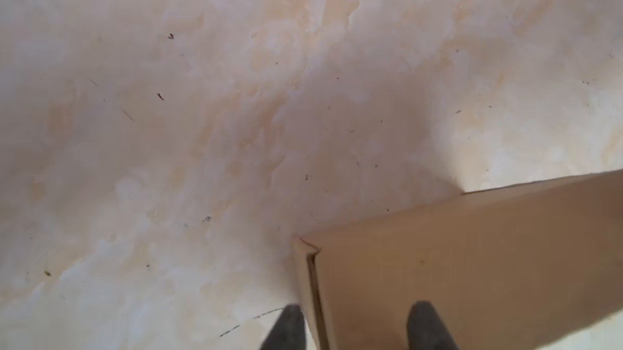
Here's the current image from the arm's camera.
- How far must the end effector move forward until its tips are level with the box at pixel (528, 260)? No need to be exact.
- About 3 centimeters along the axis.
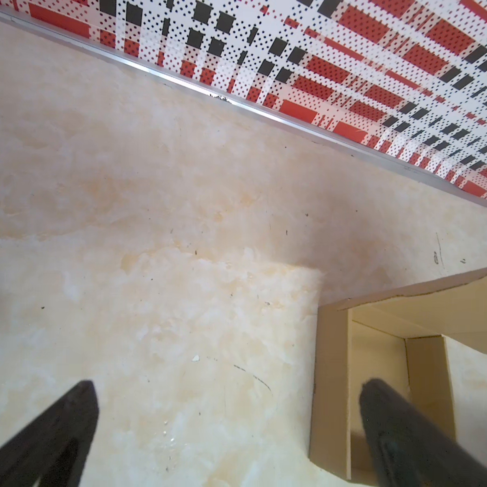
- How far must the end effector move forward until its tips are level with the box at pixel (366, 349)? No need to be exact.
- About 19 centimeters along the axis.
